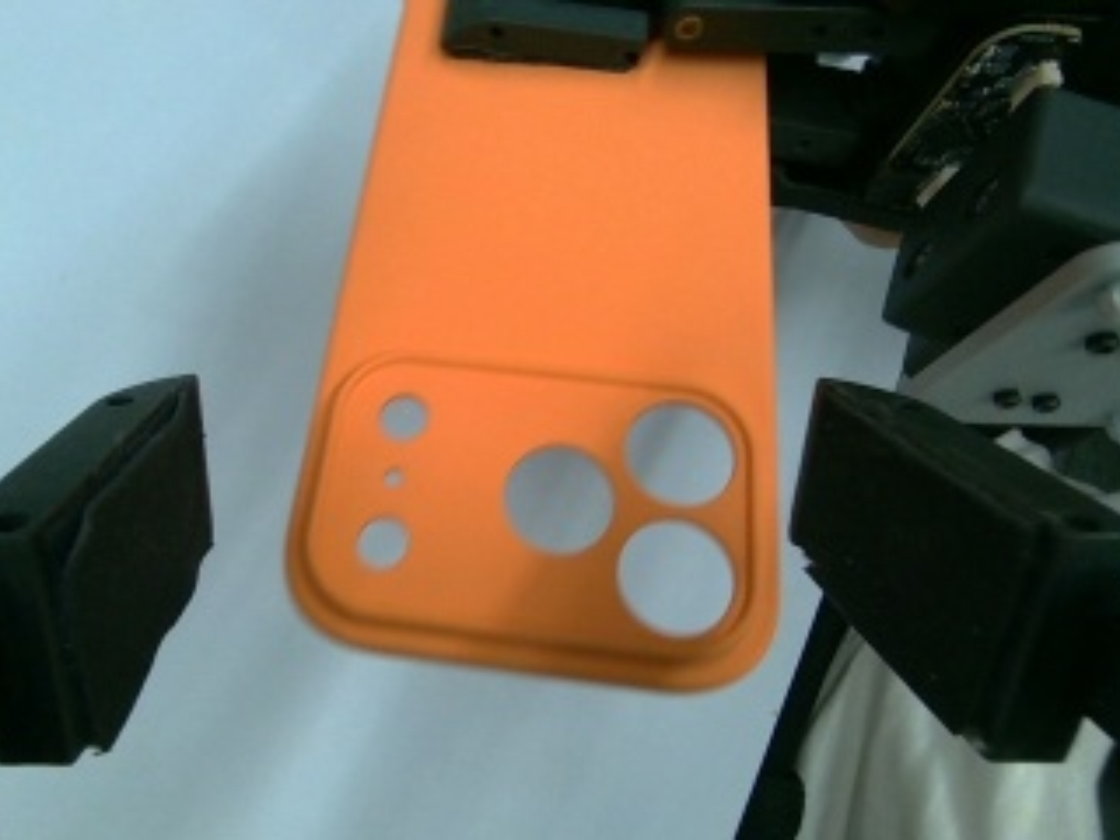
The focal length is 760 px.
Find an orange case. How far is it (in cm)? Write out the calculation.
Position in the image: (554, 295)
Edges: (341, 312), (771, 391)
Apparent span = sqrt((771 - 341)^2 + (391 - 312)^2) = 437 px
Real span: about 7.1 cm
Depth = focal length * real span / apparent span = 760 * 7.1 / 437 = 12.3 cm
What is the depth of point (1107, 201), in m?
0.117
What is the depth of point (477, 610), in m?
0.110
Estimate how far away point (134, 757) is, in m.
0.200
